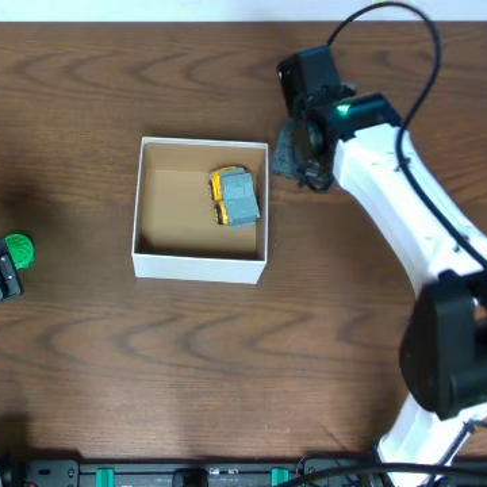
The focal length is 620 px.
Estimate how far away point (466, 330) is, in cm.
46.0
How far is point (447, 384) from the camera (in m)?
0.48
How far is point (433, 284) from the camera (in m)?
0.46
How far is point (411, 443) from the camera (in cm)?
60.9
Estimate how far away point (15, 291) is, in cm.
65.2
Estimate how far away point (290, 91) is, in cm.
69.0
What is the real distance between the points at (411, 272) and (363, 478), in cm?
32.4
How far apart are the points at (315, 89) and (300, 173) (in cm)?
14.5
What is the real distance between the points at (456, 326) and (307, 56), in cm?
33.7
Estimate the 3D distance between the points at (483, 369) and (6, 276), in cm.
45.2
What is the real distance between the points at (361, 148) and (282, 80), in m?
0.17
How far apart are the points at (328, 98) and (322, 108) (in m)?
0.06
